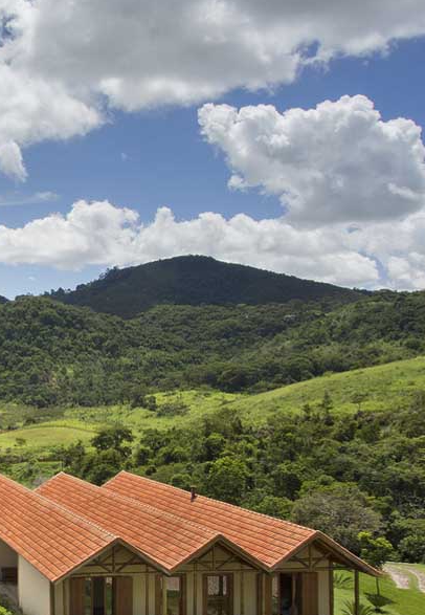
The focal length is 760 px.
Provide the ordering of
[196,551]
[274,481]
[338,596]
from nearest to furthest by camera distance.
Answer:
[196,551], [338,596], [274,481]

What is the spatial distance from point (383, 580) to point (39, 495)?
53.4 ft

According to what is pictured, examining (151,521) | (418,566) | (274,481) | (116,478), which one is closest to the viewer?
(151,521)

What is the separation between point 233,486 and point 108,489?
20.9m

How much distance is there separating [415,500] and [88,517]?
1242 inches

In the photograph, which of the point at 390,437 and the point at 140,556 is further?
the point at 390,437

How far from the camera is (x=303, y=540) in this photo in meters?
21.3

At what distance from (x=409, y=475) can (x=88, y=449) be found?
121ft

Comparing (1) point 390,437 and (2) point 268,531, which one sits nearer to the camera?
(2) point 268,531

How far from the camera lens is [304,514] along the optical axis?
41933 millimetres

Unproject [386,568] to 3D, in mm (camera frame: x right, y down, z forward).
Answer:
(9426, 14175, 40764)

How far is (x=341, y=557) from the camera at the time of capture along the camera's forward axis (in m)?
22.0

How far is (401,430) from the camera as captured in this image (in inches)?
2549

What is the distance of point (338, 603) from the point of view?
26.9 m

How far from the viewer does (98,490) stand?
30.3 m

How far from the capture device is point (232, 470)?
52.8 meters

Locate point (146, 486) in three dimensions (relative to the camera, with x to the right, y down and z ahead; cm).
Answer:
(-276, 750, 3105)

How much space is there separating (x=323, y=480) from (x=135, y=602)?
3326 centimetres

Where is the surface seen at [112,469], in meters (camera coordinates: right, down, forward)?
(-8.31, 13.61, 62.07)

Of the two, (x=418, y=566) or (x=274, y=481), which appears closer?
(x=418, y=566)

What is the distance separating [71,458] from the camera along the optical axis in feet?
234

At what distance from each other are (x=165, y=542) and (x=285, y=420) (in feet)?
166

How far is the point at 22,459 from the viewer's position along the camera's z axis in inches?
2940
